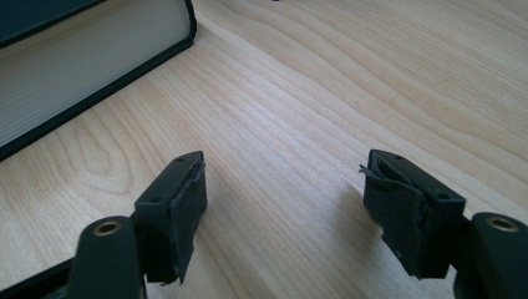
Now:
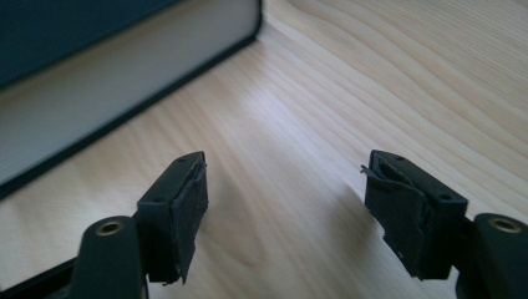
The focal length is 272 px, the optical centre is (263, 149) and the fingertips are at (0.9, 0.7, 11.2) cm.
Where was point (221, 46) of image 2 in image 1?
[154, 51]
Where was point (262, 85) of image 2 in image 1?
[196, 87]
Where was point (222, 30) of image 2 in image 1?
[153, 34]
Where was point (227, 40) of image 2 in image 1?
[160, 44]
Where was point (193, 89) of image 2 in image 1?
[125, 94]
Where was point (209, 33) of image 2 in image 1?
[139, 37]
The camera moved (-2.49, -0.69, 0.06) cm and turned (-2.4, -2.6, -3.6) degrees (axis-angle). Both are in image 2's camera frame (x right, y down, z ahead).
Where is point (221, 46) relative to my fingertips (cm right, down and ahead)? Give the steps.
Match in image 1: (154, 51)
Lens distortion: small
Corrected for the turn = (154, 51) rotated by (2.4, 2.6, 3.6) degrees = (173, 33)
Shift in x = 173 - 221 = -48 px
Pixels from centre = 173 - 263 = -90 px
Depth = (focal length × move right - pixels from centre × move ahead) / shift = (272 × (-2.49) - (-90) × 0.06) / (-48) = (-677.28 - (-5.4)) / (-48) = -671.88 / (-48) = 14.0 cm
Right of the camera = (x - centre x) × depth / focal length = (221 - 263) × 14.0 / 272 = -2.2 cm
Down from the camera = (y - centre y) × depth / focal length = (46 - 149) × 14.0 / 272 = -5.3 cm
Offset = (right, down, depth) - fingertips = (-2.2, -5.3, 14.0) - (0.9, 0.7, 11.2) = (-3.1, -6.0, 2.8) cm
Is that point where the fingertips would close? no
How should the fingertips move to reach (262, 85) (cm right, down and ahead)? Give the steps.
Match in image 1: (196, 87)
Lens distortion: small
Corrected for the turn = (196, 87) rotated by (2.4, 2.6, 3.6) degrees = (213, 72)
Shift in x = 213 - 262 = -49 px
Pixels from centre = 213 - 263 = -50 px
Depth = (focal length × move right - pixels from centre × move ahead) / shift = (272 × (-2.49) - (-50) × 0.06) / (-49) = (-677.28 - (-3)) / (-49) = -674.28 / (-49) = 13.8 cm
Right of the camera = (x - centre x) × depth / focal length = (262 - 263) × 13.8 / 272 = -0.1 cm
Down from the camera = (y - centre y) × depth / focal length = (85 - 149) × 13.8 / 272 = -3.2 cm
Offset = (right, down, depth) - fingertips = (-0.1, -3.2, 13.8) - (0.9, 0.7, 11.2) = (-1.0, -3.9, 2.6) cm
Is that point where the fingertips would close? no
